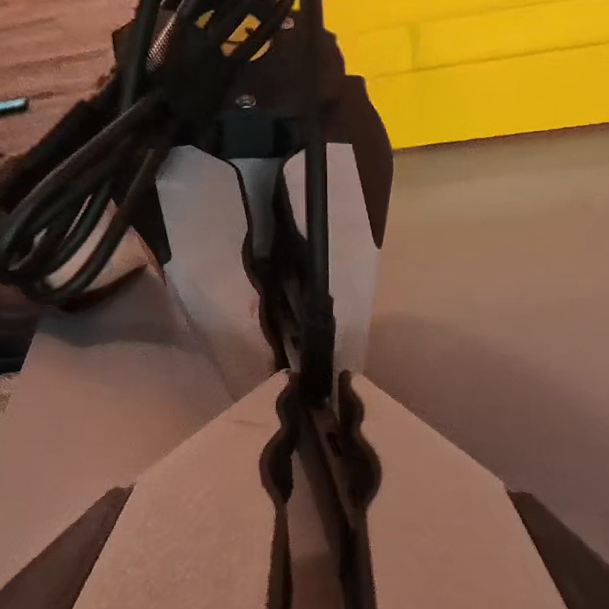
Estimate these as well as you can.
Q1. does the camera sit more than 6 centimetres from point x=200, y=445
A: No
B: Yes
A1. B: Yes

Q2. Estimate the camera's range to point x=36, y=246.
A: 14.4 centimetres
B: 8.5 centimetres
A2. A: 14.4 centimetres

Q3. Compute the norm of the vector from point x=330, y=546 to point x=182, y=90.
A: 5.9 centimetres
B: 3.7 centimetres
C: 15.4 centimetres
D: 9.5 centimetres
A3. C: 15.4 centimetres

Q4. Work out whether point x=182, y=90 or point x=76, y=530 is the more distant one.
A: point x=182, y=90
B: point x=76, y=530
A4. A: point x=182, y=90

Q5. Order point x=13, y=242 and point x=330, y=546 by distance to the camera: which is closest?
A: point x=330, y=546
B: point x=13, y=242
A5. B: point x=13, y=242

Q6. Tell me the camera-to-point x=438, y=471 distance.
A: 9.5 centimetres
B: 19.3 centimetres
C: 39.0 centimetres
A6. A: 9.5 centimetres

